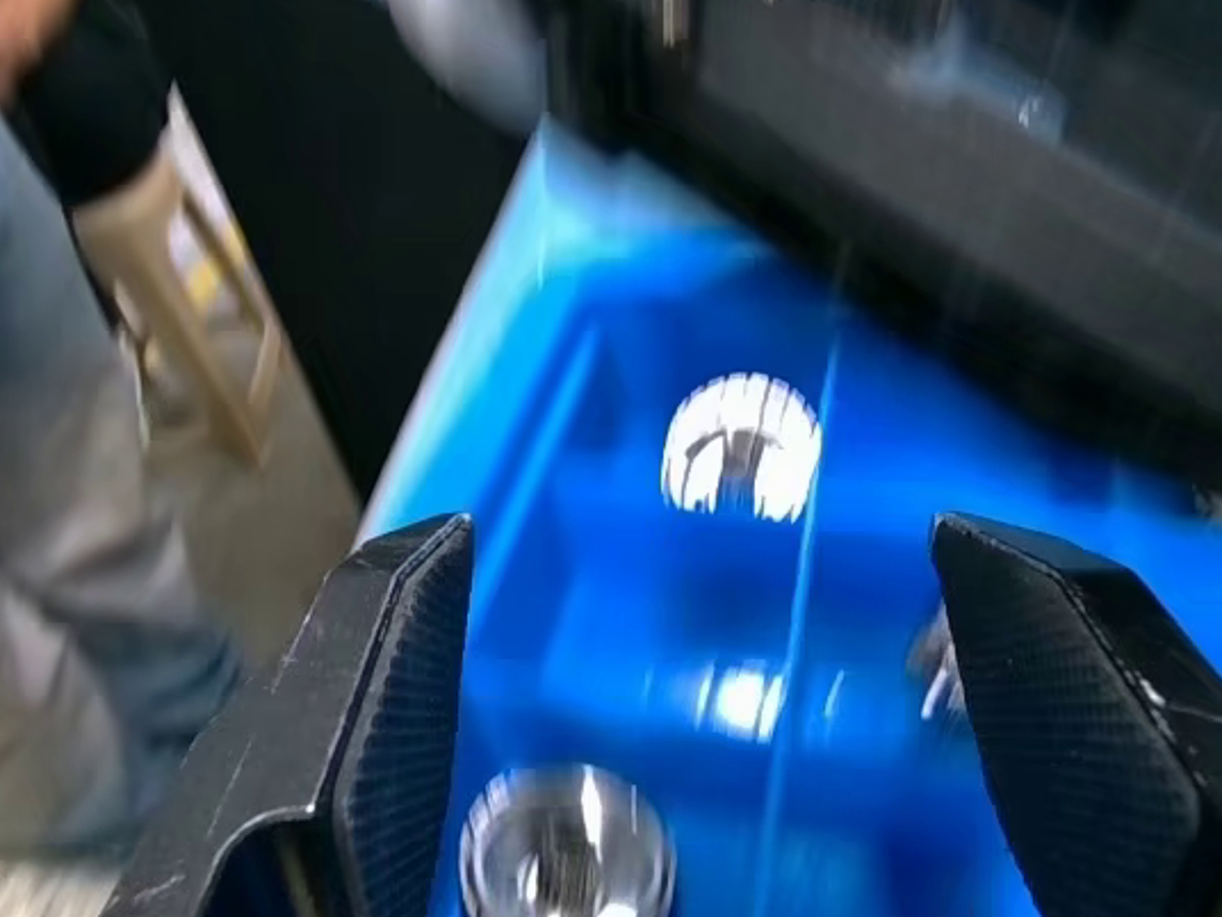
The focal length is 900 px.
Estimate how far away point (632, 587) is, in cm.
19.2
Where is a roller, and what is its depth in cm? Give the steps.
Location: (566, 872)
Endpoints: (459, 875), (673, 875)
Size in pixels = 673 - 459 = 214 px
Actual size ≈ 3.5 cm
Depth = focal length · actual size / size in pixels = 900 · 3.5 / 214 = 14.7 cm
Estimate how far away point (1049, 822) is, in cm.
7.6
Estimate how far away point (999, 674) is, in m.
0.087
